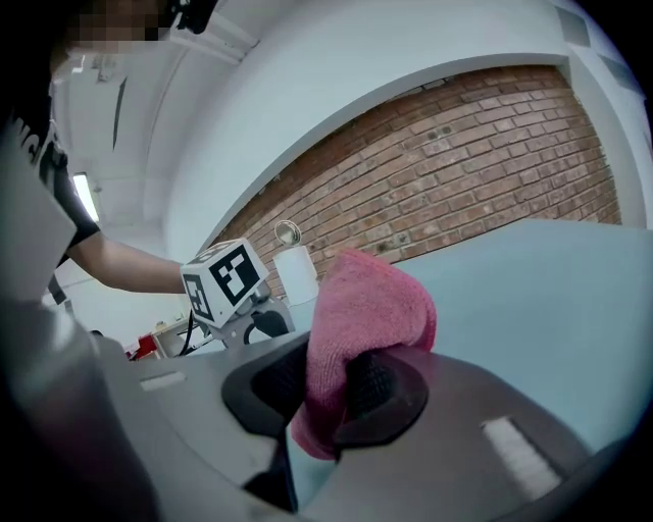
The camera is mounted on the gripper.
Input: Is the surface at x=245, y=198 further back in the scene than the cloth @ x=367, y=307?
Output: yes
Input: Is the surface at x=216, y=207 further back in the scene than the surface at x=349, y=134?
Output: yes
Input: Is the surface at x=279, y=186 further back in the scene than the surface at x=351, y=177?
Output: yes
Input: What's the spatial distance between the surface at x=216, y=207 and the cloth @ x=367, y=307?
Output: Best guess: 1.288 meters.
Input: depth from camera for the surface at x=289, y=140
Output: Depth: 0.588 meters.
